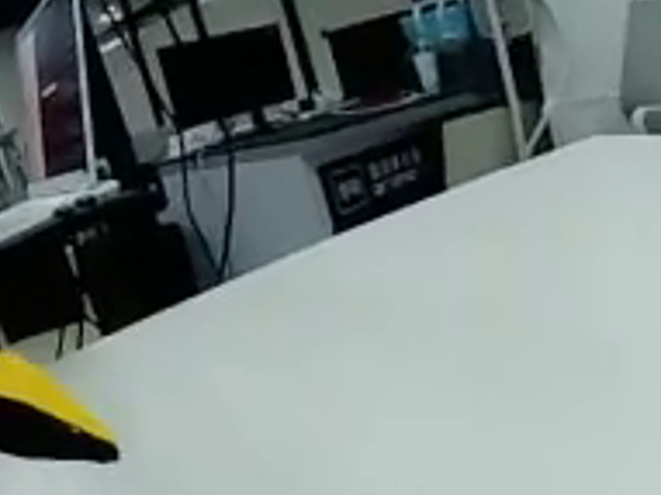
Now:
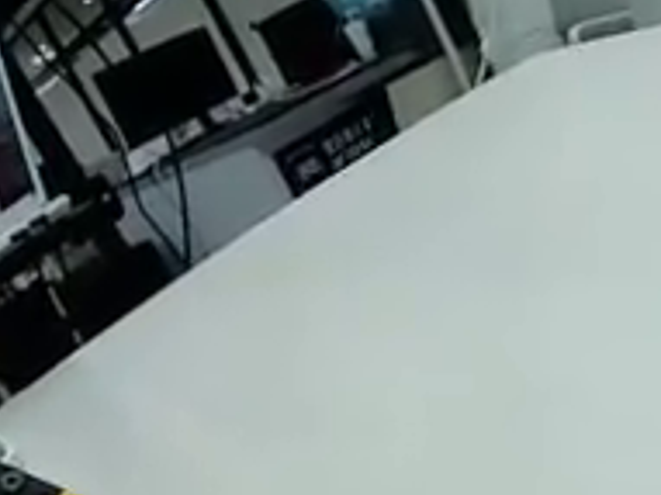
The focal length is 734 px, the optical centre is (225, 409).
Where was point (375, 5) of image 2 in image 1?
[448, 41]
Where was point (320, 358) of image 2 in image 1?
[340, 415]
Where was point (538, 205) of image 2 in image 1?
[577, 307]
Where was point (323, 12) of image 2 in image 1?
[396, 35]
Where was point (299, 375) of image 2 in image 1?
[317, 429]
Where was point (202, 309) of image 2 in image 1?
[220, 327]
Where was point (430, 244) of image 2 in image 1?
[466, 320]
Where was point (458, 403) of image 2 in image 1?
out of view
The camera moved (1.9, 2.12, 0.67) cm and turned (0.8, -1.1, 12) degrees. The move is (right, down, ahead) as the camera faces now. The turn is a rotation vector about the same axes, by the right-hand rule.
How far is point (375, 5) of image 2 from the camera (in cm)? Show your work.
Same point in image 1: (448, 41)
Lens distortion: too large to triangulate
Depth by eye ≈ 245.7 cm
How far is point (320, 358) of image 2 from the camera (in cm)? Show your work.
Same point in image 1: (340, 415)
Lens distortion: small
Corrected for the turn = (340, 415) rotated by (-0.8, 1.1, -12) degrees = (354, 400)
Shift in y = 400 - 358 = 42 px
Pixels from centre = 400 - 409 = -9 px
Depth = (focal length * move down - pixels from centre * move ahead) / shift = (734 * 2.12 - (-9) * 0.67) / 42 = (1556.08 - (-6.03)) / 42 = 1562.11 / 42 = 37.2 cm
